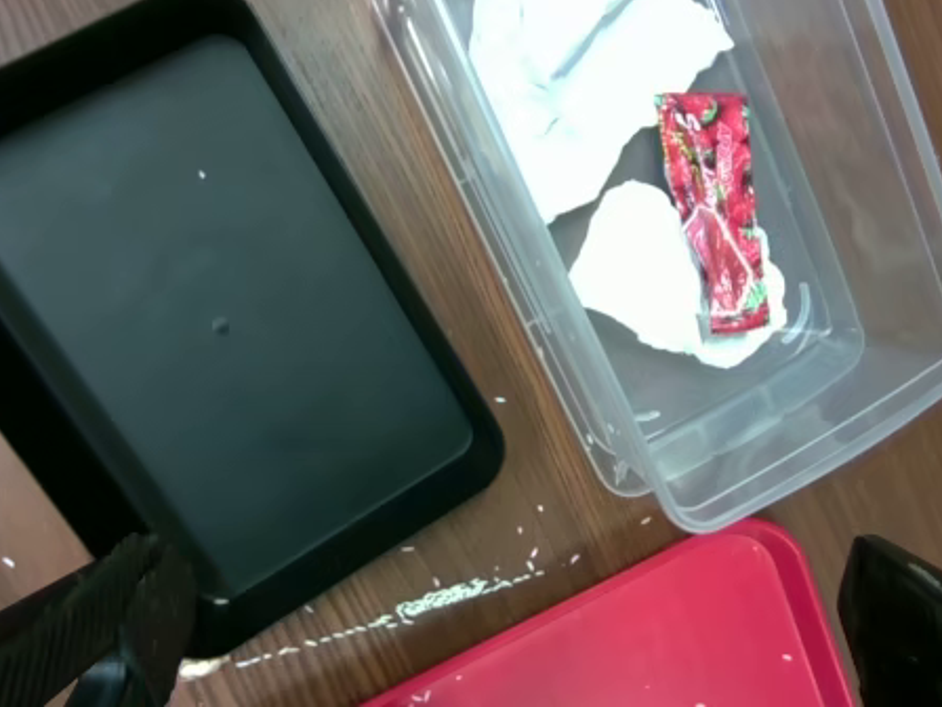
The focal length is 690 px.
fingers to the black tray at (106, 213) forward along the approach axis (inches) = 9.8
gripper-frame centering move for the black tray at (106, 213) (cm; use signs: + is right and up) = (-19.9, -2.2)
